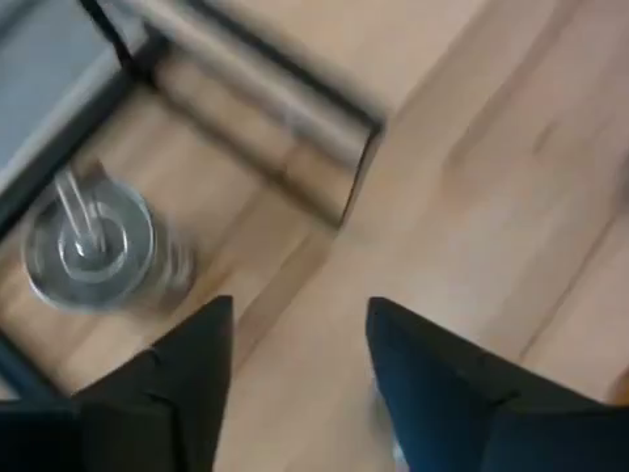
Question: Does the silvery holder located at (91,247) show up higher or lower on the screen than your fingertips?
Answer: higher

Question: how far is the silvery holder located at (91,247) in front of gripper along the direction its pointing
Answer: 4.7 inches

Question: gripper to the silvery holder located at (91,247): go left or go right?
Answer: left

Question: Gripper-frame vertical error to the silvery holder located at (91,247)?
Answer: down by 1.1 inches

